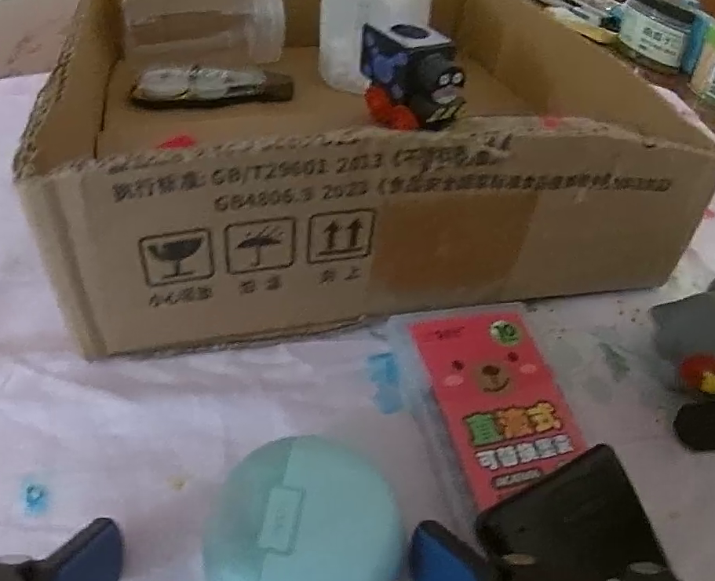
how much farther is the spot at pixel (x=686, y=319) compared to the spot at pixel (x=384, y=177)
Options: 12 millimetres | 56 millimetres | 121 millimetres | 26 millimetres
26 millimetres
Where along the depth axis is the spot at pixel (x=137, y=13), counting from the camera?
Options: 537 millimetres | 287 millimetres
287 millimetres
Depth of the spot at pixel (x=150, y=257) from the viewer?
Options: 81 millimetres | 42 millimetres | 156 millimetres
156 millimetres
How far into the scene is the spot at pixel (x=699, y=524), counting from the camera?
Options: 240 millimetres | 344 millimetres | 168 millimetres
168 millimetres
